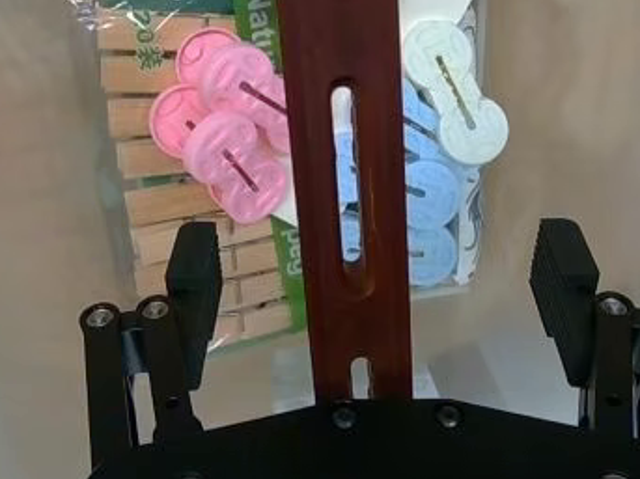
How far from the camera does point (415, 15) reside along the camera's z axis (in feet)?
0.82

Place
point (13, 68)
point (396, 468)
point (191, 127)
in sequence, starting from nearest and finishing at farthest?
1. point (396, 468)
2. point (191, 127)
3. point (13, 68)

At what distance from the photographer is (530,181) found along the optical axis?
32.4 centimetres

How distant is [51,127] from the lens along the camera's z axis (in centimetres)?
29.1

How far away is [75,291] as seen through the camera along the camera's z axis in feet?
1.06

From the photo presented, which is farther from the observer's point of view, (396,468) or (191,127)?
(191,127)

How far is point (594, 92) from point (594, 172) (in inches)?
1.48

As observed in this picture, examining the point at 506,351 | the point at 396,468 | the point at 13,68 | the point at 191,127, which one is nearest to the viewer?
the point at 396,468

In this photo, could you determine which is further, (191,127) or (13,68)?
(13,68)

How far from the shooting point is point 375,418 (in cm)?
12.8

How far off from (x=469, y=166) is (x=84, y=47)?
0.497 feet

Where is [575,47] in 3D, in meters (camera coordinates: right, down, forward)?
(0.106, -0.080, 0.297)

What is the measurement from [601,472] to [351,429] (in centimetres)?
4.0

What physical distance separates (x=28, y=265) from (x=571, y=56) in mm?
246

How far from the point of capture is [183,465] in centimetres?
12.1

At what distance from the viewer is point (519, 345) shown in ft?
1.19

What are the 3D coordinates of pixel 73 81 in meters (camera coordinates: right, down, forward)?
(-0.097, -0.062, 0.283)

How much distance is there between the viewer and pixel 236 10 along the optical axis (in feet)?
0.81

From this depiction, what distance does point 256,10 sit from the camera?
0.25 meters

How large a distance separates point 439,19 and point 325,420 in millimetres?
170

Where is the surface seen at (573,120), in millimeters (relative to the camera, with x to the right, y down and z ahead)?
(110, -52, 312)

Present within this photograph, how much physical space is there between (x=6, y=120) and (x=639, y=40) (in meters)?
0.26

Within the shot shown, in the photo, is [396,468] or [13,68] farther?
[13,68]
